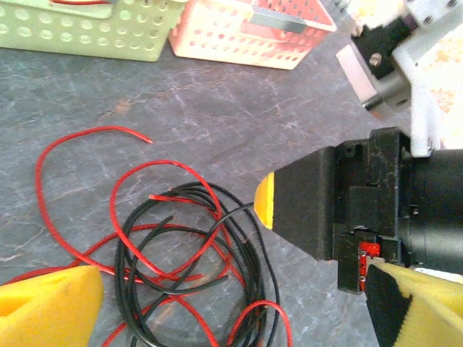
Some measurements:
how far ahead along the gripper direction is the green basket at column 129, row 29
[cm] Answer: That'd be 21.5 cm.
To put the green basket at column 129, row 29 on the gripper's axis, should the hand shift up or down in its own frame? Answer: Go up.
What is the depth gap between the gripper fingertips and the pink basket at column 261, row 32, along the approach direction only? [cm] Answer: 29.4 cm.
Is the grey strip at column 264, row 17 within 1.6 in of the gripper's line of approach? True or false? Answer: false
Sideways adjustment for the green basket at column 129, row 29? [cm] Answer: About 9.3 cm left, I think.
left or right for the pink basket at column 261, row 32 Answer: Right, no doubt.
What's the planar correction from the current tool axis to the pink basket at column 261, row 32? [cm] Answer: You'd move 3.3 cm right and 7.7 cm up.
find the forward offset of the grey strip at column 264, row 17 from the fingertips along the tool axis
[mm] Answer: 268 mm or so.
